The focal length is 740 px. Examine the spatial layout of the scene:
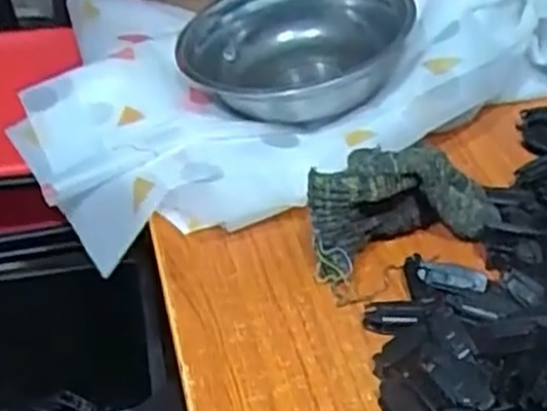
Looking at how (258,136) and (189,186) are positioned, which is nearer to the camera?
(189,186)

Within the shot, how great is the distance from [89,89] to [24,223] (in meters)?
0.280

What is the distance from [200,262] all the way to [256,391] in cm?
12.3

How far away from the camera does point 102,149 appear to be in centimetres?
63.1

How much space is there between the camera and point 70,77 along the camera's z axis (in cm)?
71.4

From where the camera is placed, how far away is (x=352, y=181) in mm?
494

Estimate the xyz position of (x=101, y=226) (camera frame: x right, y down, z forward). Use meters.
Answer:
(-0.128, 0.018, 0.595)

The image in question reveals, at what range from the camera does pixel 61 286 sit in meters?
0.939

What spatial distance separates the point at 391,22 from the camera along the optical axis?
647 mm

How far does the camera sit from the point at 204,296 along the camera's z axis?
521 millimetres

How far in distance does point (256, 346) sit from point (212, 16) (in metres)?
0.345

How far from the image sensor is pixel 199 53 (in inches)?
26.31

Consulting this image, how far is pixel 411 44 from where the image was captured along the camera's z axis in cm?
62.9

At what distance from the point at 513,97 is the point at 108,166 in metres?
0.360

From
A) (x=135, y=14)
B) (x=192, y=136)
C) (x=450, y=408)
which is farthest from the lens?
(x=135, y=14)

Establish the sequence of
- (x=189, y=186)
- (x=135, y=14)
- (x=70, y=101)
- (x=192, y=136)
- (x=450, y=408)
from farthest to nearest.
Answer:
(x=135, y=14) → (x=70, y=101) → (x=192, y=136) → (x=189, y=186) → (x=450, y=408)

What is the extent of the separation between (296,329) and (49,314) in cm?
55.8

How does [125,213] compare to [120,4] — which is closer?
[125,213]

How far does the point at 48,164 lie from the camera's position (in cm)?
66.5

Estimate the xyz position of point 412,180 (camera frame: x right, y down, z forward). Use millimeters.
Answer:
(95, -18, 509)

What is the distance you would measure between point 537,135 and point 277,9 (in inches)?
10.33

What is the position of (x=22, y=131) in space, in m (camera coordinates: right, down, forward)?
(-0.205, -0.059, 0.680)

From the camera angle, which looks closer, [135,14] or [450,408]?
[450,408]
